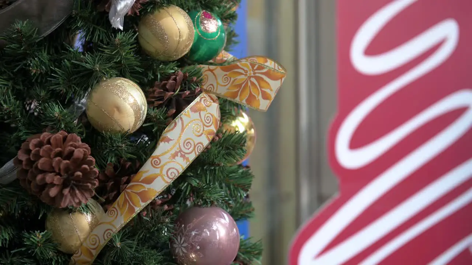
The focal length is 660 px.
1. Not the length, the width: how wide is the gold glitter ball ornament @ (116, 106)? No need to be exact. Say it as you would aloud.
seven centimetres
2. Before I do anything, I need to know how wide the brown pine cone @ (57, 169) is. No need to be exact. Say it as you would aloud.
nine centimetres
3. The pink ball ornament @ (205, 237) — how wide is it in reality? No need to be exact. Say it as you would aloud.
eight centimetres
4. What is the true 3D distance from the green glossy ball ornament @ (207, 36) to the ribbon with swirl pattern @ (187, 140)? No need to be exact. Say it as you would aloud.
fifteen centimetres
